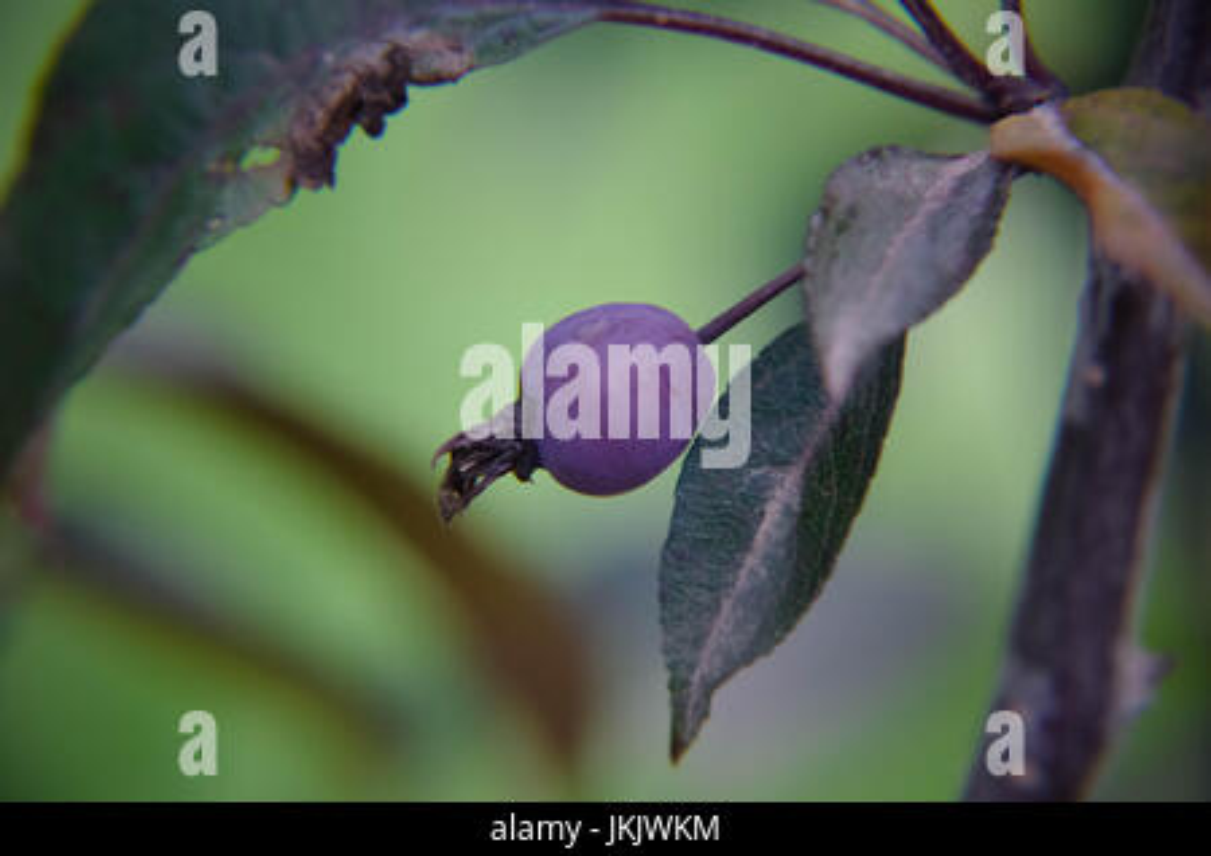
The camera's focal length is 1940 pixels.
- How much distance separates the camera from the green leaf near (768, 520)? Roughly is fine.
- 11 cm
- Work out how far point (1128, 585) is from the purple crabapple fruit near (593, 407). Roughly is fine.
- 5 cm
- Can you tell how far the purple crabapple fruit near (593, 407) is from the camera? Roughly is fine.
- 11 cm
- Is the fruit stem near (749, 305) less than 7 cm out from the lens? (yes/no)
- no
